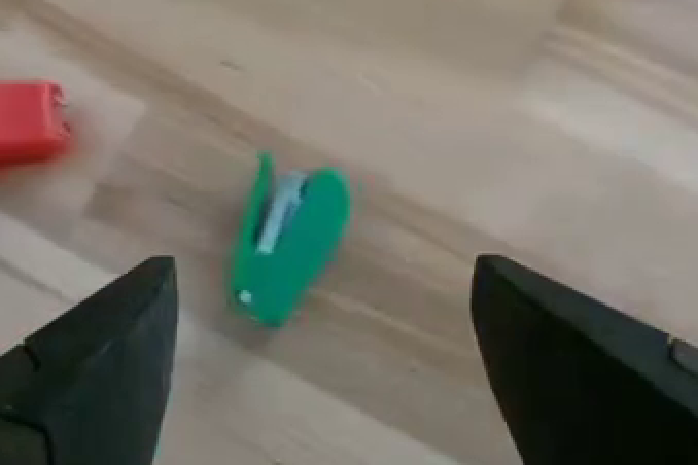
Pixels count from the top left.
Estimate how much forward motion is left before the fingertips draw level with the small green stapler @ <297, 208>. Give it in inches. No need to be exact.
2
